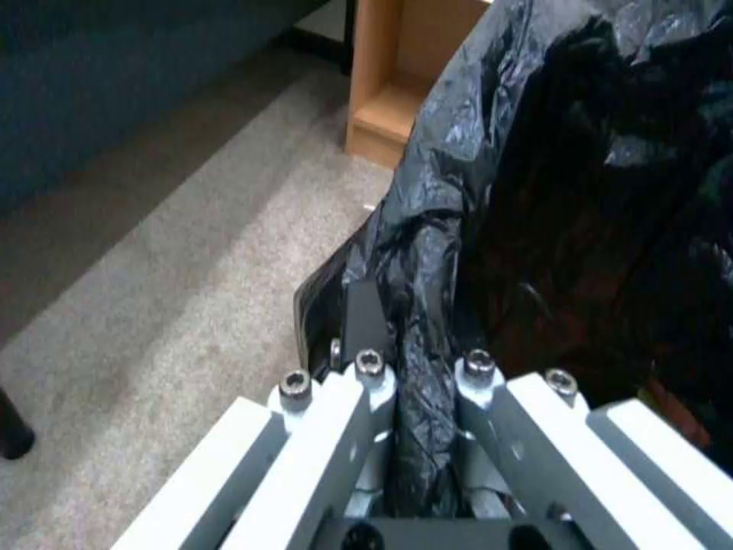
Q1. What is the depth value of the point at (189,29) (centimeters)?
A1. About 44.0cm from the camera.

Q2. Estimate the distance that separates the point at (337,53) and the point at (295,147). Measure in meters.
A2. They're about 0.411m apart.

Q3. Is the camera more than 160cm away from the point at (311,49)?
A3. nope

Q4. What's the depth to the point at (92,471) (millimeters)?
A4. Around 379mm.

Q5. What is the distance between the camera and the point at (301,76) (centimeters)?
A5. 100.2cm.

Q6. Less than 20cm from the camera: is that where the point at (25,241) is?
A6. nope

